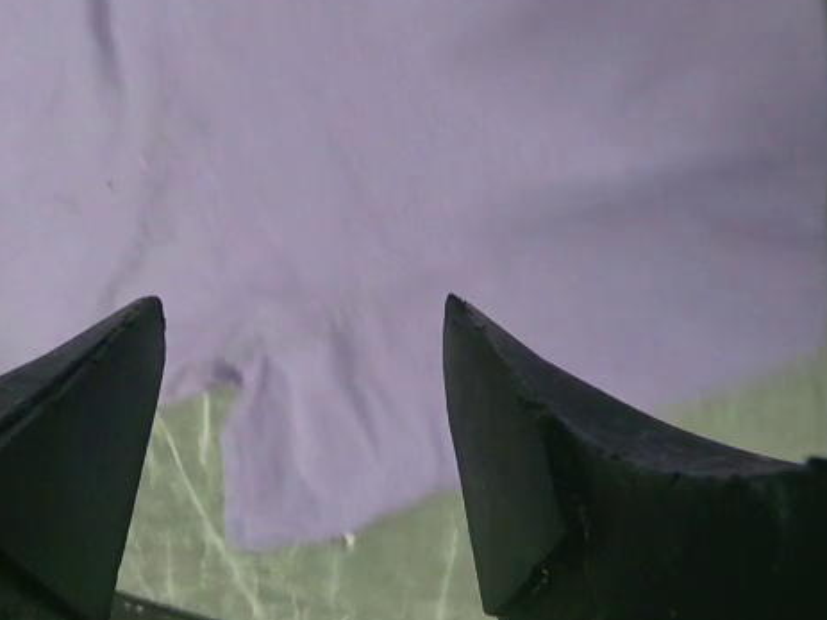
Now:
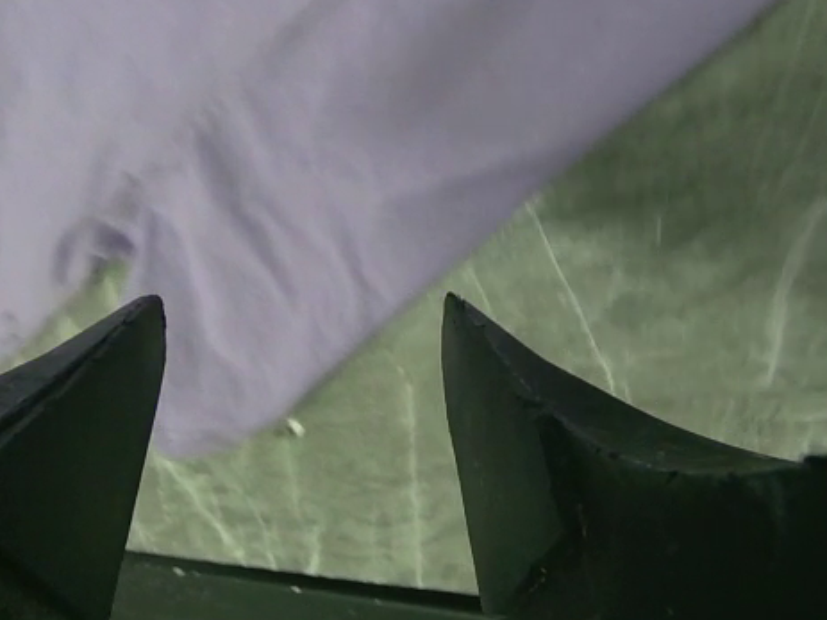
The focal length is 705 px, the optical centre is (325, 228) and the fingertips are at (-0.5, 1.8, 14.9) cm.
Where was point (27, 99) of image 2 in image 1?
[175, 250]
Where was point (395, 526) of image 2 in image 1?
out of view
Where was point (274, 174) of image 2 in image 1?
[386, 366]
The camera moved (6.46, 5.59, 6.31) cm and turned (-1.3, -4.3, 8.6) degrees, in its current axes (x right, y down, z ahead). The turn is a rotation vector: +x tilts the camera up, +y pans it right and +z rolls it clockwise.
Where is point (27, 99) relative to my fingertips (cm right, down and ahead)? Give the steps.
Same point in image 1: (175, 250)
Lens distortion: small
Without the rotation = (175, 250) rotated by (1.3, 4.3, -8.6) degrees = (233, 252)
Parallax in x = 233 - 27 = 206 px
Pixels from centre = 233 - 325 = -92 px
Depth = (focal length · move right - pixels from centre · move ahead) / parallax = (705 · 6.46 - (-92) · 6.31) / 206 = (4554.3 - (-580.52)) / 206 = 5134.82 / 206 = 24.9 cm
Right of the camera = (x - centre x) · depth / focal length = (27 - 325) · 24.9 / 705 = -10.5 cm
Down from the camera = (y - centre y) · depth / focal length = (99 - 228) · 24.9 / 705 = -4.6 cm
Offset = (right, down, depth) - fingertips = (-10.5, -4.6, 24.9) - (-0.5, 1.8, 14.9) = (-10.0, -6.4, 10.0) cm
Between the fingers? no
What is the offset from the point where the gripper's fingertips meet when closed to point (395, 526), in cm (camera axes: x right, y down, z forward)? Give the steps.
Same point in image 1: out of view, so can't triangulate
Depth by eye ≈ 24.3 cm
Right of the camera = (x - centre x) · depth / focal length = (395 - 325) · 24.3 / 705 = 2.4 cm
Down from the camera = (y - centre y) · depth / focal length = (526 - 228) · 24.3 / 705 = 10.3 cm
Offset = (right, down, depth) - fingertips = (2.4, 10.3, 24.3) - (-0.5, 1.8, 14.9) = (2.9, 8.5, 9.4) cm
Between the fingers? no
